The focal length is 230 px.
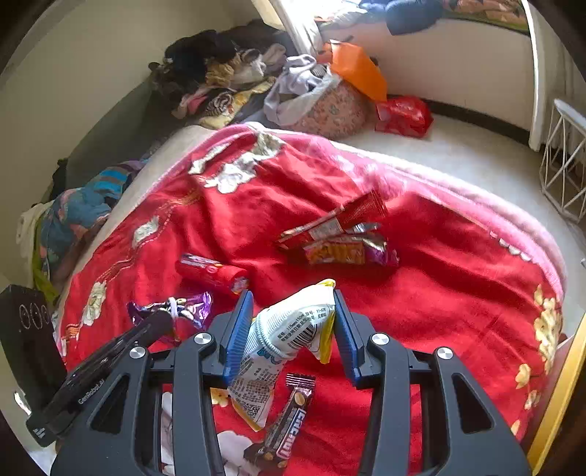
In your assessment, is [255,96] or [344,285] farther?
[255,96]

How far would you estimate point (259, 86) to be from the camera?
1288mm

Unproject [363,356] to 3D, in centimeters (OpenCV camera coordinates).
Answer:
(2.6, 4.2, 7.0)

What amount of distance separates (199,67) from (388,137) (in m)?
1.295

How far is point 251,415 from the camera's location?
4.00 inches

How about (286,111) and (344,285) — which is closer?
(344,285)

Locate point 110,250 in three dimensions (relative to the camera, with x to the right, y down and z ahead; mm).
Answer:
(-525, 29, 494)

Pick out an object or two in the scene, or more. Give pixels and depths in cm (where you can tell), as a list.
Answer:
- bed (458,278): 13.5 cm
- orange bag (357,70): 93.6 cm
- red tube (211,271): 20.8 cm
- dark candy bar (289,421)

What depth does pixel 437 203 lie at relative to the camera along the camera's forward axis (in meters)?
0.162

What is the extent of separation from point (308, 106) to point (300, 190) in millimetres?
1076

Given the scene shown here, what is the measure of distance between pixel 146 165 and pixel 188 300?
4.786 feet

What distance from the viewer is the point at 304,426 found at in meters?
0.118

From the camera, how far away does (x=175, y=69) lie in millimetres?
1035

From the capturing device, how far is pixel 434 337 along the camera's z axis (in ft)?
0.399

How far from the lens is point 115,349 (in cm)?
10.1

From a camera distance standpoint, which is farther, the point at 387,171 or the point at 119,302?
the point at 119,302

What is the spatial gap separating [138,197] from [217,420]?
96.6cm

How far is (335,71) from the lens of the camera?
952mm
